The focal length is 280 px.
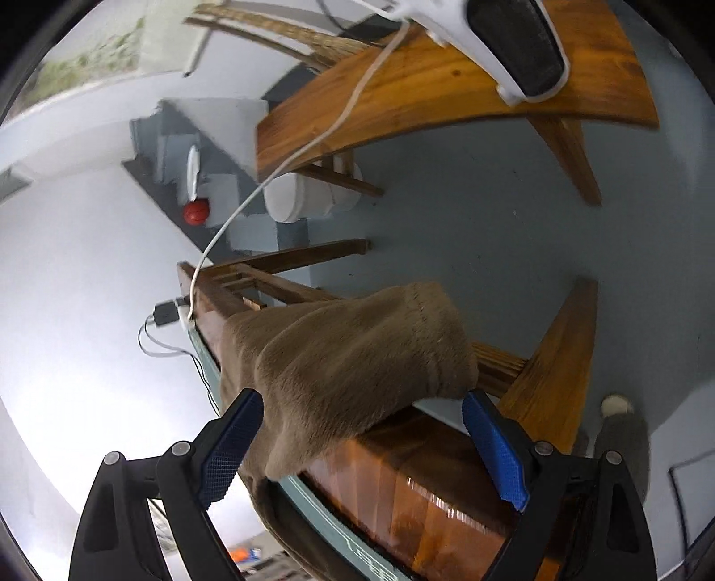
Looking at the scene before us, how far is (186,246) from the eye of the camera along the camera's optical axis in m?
1.736

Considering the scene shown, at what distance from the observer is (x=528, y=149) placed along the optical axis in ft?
1.820

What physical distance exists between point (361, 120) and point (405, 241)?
1.822 feet

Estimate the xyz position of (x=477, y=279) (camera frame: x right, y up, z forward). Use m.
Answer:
(0.361, 0.102, 0.802)

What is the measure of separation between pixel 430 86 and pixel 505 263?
0.547 m

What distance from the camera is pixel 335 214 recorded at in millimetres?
1200

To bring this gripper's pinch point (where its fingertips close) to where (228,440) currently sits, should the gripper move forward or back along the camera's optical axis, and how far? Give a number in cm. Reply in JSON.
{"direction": "back", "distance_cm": 5.0}

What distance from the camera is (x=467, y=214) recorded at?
76.0 centimetres

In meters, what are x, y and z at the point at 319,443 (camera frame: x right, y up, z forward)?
(-0.020, -0.063, 0.124)

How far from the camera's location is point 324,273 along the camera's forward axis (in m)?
1.399

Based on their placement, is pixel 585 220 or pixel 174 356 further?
pixel 174 356

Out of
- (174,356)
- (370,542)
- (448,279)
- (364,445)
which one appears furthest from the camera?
(174,356)

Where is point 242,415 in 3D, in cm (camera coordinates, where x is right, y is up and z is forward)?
(-4.4, -3.9, 9.2)

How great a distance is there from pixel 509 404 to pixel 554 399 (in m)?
0.035

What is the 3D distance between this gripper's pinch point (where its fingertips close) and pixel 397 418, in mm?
24

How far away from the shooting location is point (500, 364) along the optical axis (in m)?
0.212

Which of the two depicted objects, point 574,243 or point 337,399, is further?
point 574,243

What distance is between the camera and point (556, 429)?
0.119 m

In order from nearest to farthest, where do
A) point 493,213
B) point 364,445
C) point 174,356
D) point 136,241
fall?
point 364,445, point 493,213, point 136,241, point 174,356

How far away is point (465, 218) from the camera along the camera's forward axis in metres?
0.770

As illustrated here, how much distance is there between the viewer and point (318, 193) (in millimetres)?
922

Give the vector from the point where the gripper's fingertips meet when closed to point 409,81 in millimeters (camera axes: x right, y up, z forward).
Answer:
(81, 429, 213)

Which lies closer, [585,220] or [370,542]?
[370,542]

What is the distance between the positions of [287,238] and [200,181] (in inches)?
22.04

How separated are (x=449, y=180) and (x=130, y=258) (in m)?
2.067

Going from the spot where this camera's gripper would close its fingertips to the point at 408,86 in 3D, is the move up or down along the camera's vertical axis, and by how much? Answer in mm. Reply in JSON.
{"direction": "up", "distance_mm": 420}

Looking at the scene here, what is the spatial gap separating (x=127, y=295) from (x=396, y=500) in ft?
7.327
